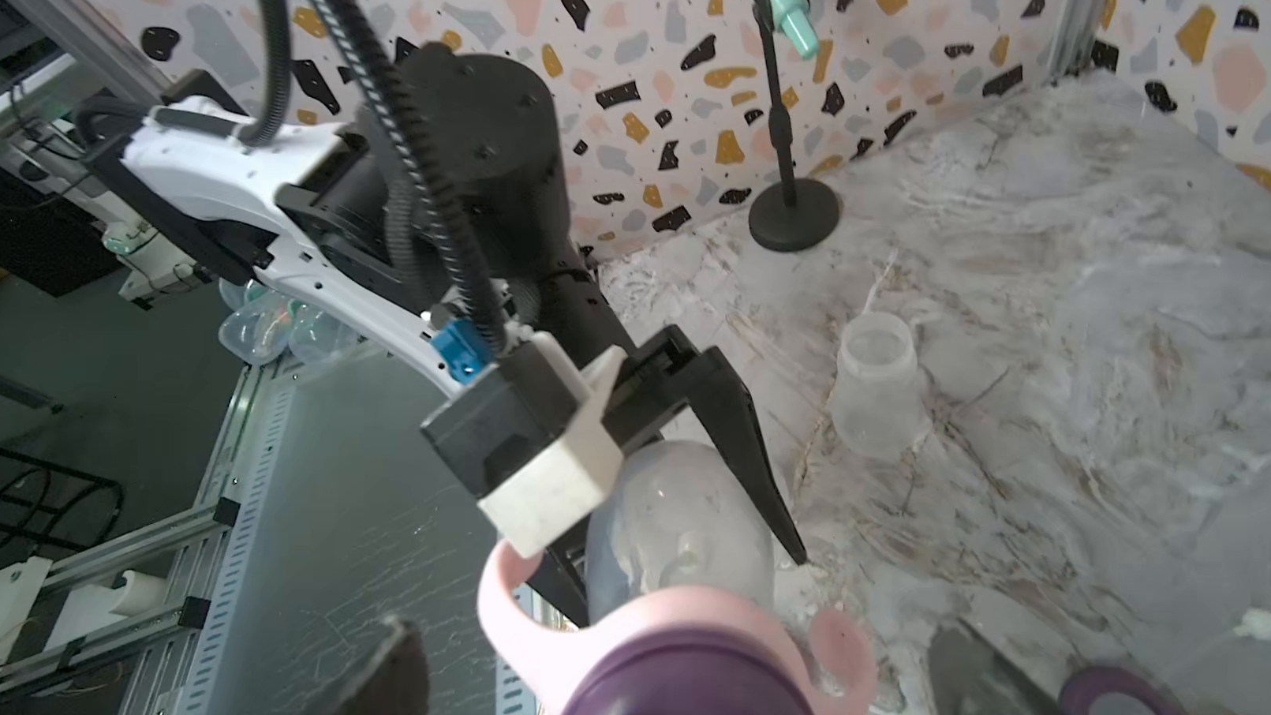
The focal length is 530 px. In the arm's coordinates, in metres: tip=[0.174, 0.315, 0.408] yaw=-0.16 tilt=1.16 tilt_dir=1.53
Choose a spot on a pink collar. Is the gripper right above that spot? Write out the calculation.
Pink collar: pixel (671, 612)
Going straight down, the gripper lands at: (713, 674)
Error right in the picture ≈ -0.010 m
Error up in the picture ≈ 0.013 m
Picture right, in the arm's axes = (cos(yaw), sin(yaw)) = (cos(-0.16), sin(-0.16)) = (0.987, -0.159)
Picture up, in the arm's axes = (-sin(yaw), cos(yaw)) = (0.159, 0.987)
Move = error right × picture right + error up × picture up = -0.010 × (0.987, -0.159) + 0.013 × (0.159, 0.987) = (-0.008, 0.014) m
Target = tip + move = (0.174, 0.315) + (-0.008, 0.014) = (0.166, 0.329) m
Length of the move = √((-0.008)² + 0.014²) = 0.016 m
Lined up (within 0.02 m)? 0.016 < 0.02, so yes
